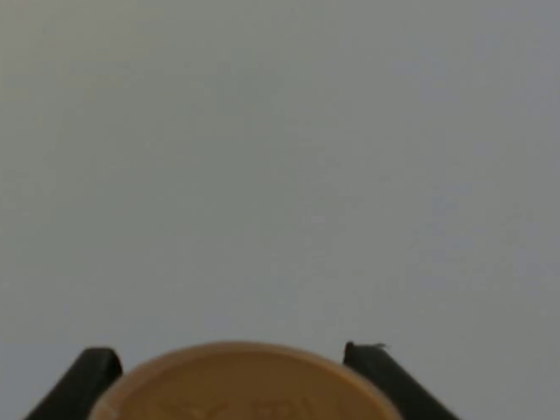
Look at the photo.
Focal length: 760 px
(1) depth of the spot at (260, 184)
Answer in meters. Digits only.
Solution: 0.338
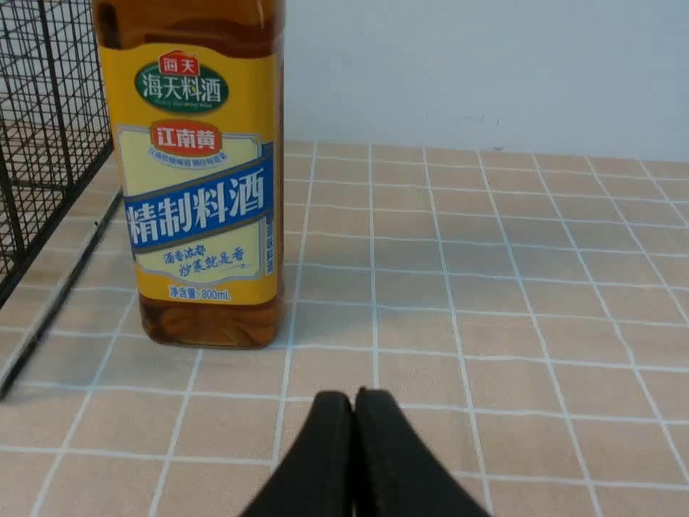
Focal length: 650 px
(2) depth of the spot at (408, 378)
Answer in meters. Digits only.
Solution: 0.362
